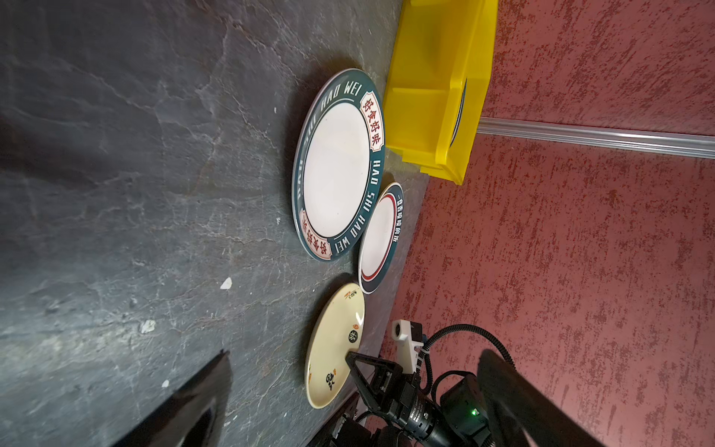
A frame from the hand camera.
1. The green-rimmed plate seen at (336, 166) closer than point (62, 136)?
no
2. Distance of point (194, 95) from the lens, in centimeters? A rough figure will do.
13 centimeters
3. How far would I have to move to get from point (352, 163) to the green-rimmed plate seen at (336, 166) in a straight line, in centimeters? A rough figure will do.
3 centimeters
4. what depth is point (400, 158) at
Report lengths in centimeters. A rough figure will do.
46 centimeters
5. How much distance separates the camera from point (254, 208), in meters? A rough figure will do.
0.19 meters
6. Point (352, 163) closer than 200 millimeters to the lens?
no
